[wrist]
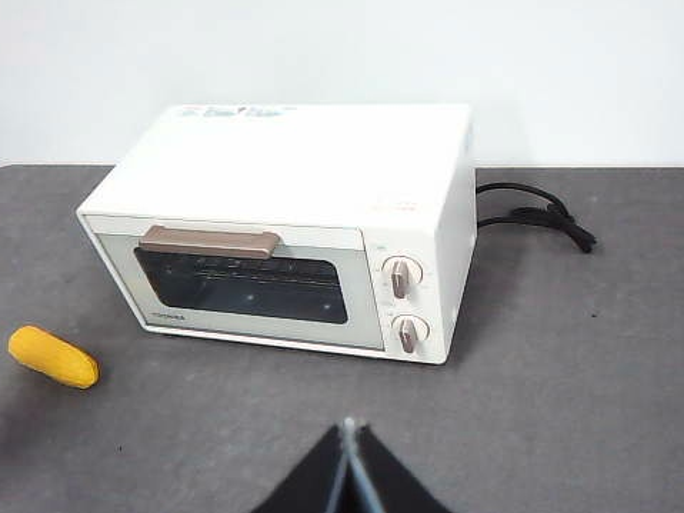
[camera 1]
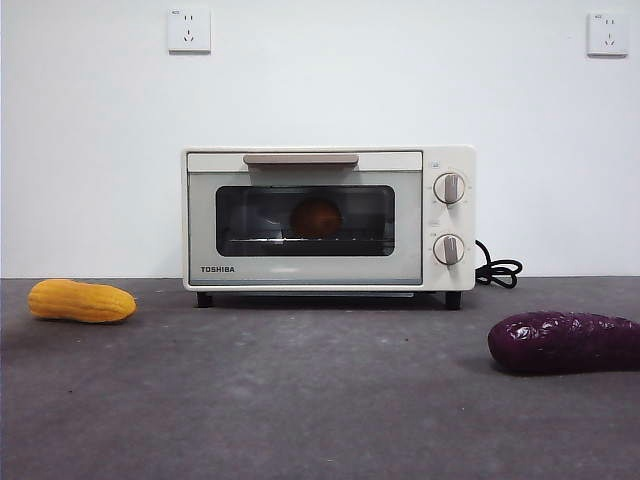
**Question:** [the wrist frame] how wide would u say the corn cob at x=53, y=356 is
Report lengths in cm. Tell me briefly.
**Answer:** The estimated width of the corn cob at x=53, y=356 is 4.4 cm.

